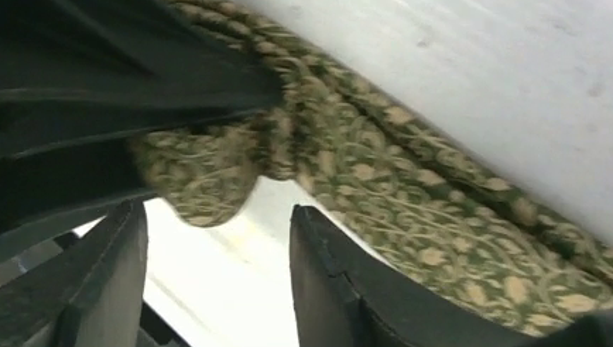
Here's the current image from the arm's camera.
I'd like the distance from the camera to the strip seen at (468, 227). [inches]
about 6.4 in

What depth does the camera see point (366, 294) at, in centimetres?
about 9.2 cm

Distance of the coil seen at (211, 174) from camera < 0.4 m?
yes

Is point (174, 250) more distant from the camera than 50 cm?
no

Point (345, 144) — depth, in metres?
about 0.174 m

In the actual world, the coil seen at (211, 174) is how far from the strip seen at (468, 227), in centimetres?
about 7.0 cm

